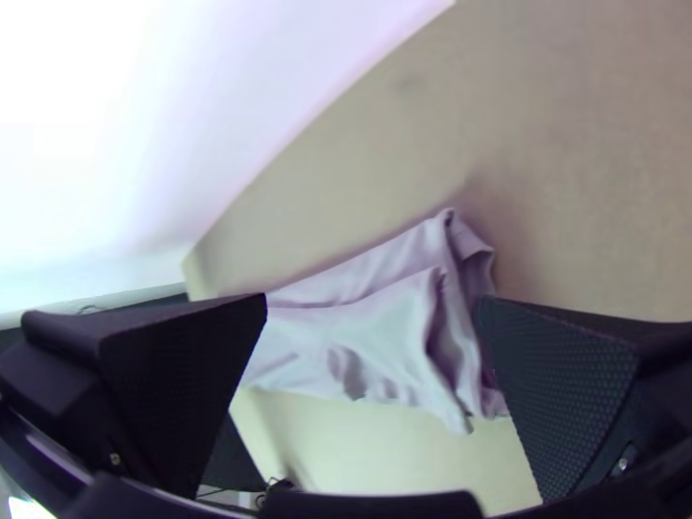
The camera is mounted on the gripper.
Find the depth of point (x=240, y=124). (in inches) 14.3 inches.
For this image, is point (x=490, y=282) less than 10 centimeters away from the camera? Nope.
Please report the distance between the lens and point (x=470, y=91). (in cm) 21.4 centimeters.
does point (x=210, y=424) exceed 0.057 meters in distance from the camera Yep.
